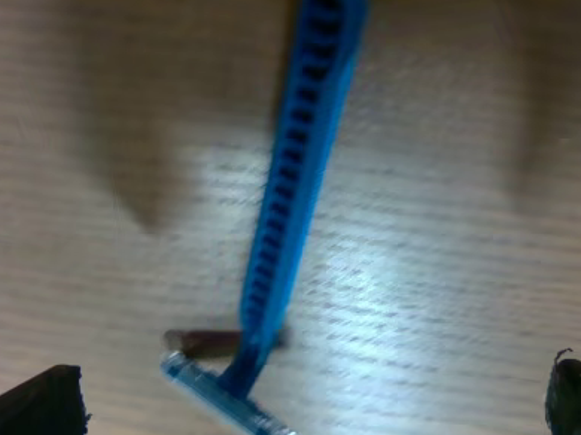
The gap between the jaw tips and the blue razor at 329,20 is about 3 inches.
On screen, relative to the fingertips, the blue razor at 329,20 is higher.
